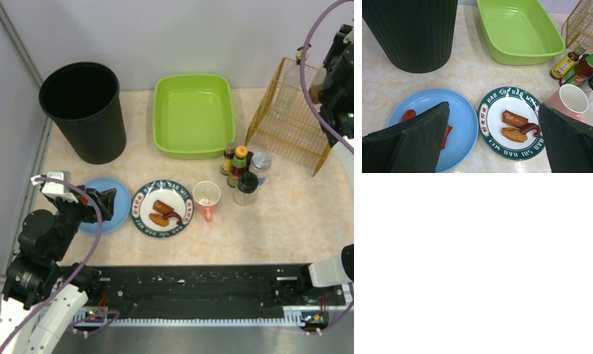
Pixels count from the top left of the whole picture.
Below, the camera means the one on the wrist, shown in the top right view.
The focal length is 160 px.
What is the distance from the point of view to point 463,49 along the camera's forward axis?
21.07 inches

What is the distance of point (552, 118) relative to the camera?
0.359 ft

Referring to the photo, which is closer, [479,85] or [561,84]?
[479,85]

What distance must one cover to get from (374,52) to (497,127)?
1.354ft

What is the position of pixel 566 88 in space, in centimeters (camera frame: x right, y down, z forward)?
(23.8, 0.4, 39.3)

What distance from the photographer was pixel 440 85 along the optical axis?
45.0cm

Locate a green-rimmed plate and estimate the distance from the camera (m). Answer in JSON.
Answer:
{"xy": [484, 119], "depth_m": 0.404}

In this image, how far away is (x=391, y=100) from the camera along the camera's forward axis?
40.9 cm

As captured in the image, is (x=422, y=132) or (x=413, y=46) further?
(x=413, y=46)

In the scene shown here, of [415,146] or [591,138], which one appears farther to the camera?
[415,146]

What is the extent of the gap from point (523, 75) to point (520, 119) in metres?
0.175

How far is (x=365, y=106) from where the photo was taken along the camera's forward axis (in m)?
0.393

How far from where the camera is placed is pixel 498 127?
404 mm

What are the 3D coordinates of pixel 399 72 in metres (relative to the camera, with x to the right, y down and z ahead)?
(-0.215, -0.038, 0.452)

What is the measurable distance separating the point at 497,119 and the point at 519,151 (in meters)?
0.096

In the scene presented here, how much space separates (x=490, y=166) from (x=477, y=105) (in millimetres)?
156

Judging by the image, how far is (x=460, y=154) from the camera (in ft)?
1.145

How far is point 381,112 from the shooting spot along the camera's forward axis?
39.0 cm
